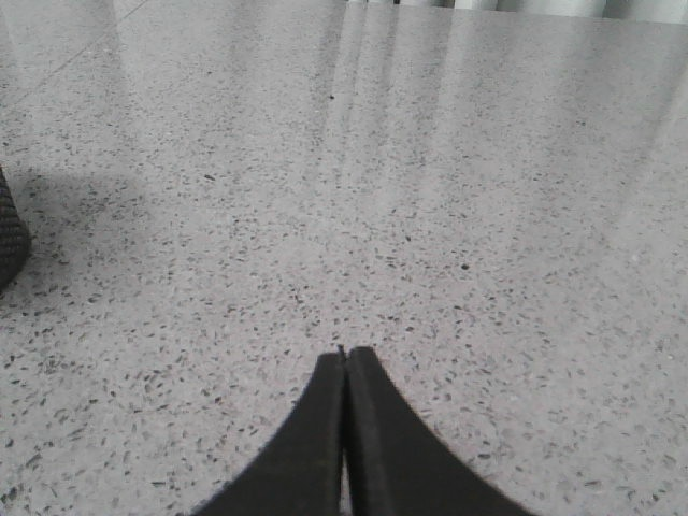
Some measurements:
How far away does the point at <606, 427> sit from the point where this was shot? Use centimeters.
The z-distance from the camera to the point at <606, 427> is 15.8 cm.
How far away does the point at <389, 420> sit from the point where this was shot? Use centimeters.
The z-distance from the camera to the point at <389, 420> is 8.3 cm.
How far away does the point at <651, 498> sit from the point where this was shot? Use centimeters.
The z-distance from the camera to the point at <651, 498> is 14.1 cm.
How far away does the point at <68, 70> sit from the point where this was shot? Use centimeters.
The z-distance from the camera to the point at <68, 70> is 34.9 cm.
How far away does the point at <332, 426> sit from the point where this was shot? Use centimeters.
The z-distance from the camera to the point at <332, 426> is 8.3 cm.
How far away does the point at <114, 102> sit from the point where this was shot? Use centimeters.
The z-distance from the camera to the point at <114, 102> is 31.6 cm.
